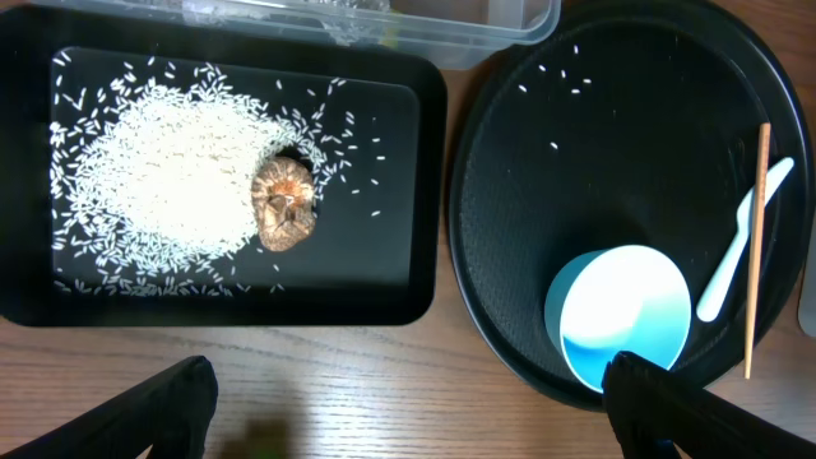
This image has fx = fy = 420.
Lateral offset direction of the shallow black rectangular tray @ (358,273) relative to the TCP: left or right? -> left
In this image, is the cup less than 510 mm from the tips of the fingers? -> yes
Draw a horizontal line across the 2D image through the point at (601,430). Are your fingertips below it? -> no
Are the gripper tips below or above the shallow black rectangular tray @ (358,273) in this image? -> below
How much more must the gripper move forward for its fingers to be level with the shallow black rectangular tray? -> 204 mm
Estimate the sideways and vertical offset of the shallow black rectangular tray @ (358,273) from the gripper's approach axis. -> left 40 mm and down 100 mm
